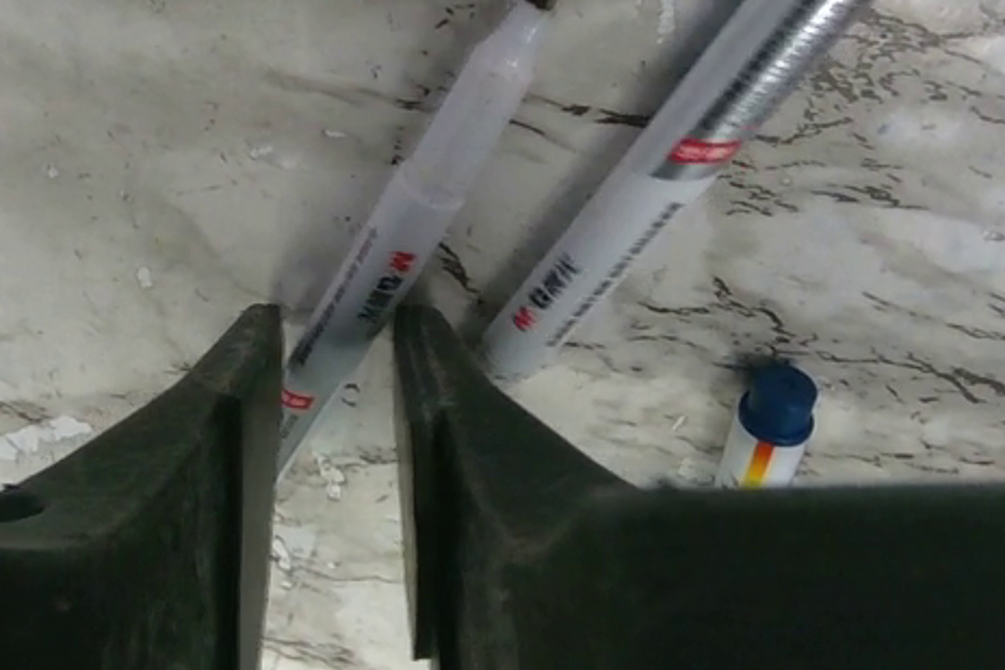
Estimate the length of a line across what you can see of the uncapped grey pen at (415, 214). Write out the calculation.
Physical size ≈ 1.1 cm
Endpoints: (379, 194), (447, 231)
Size in the image = sqrt((447 - 379)^2 + (231 - 194)^2) = 77 px
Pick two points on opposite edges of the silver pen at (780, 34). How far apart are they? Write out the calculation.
Physical size ≈ 1.1 cm
Endpoints: (743, 1), (814, 64)
Size in the image = sqrt((814 - 743)^2 + (64 - 1)^2) = 95 px
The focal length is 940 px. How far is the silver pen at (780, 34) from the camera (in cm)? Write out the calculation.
Depth = focal length * physical size / size in the image = 940 * 1.1 / 95 = 10.9 cm
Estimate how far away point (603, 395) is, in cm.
15.2
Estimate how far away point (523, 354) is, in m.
0.141
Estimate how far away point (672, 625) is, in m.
0.032
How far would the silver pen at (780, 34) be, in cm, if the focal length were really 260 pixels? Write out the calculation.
Depth = focal length * physical size / size in the image = 260 * 1.1 / 95 = 3.0 cm
